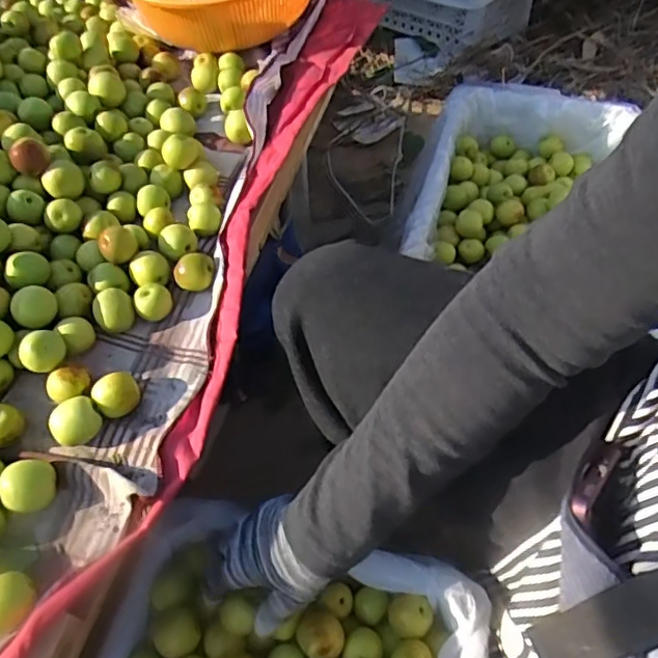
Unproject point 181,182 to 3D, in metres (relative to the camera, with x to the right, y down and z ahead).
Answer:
(-0.146, -0.146, 0.583)

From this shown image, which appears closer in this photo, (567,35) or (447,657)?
(447,657)

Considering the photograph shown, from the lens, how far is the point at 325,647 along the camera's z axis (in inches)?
18.57

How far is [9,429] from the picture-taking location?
1.400ft

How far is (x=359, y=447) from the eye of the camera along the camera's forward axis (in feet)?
1.349

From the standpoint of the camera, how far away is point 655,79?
1.371 meters

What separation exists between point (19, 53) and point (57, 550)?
562 mm

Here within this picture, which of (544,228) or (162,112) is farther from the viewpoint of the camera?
(162,112)

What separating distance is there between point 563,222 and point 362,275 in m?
0.187

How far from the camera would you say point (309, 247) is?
1.055m

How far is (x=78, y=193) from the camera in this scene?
0.555m

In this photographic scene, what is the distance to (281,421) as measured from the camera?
83.7 cm

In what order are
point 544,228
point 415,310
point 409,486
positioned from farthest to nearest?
1. point 415,310
2. point 409,486
3. point 544,228

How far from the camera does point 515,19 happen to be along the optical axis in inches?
57.27

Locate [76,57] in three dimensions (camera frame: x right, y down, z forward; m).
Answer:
(-0.283, -0.304, 0.652)

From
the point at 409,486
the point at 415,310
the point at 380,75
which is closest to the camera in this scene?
the point at 409,486

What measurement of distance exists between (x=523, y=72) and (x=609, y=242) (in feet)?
4.162

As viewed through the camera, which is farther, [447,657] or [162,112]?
[162,112]

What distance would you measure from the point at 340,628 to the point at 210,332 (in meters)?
0.256

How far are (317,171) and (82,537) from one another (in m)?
0.865

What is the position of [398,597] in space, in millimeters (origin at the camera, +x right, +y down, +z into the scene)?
(57, 221, 509)

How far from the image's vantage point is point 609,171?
29.3 centimetres

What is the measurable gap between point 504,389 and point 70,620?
297 millimetres
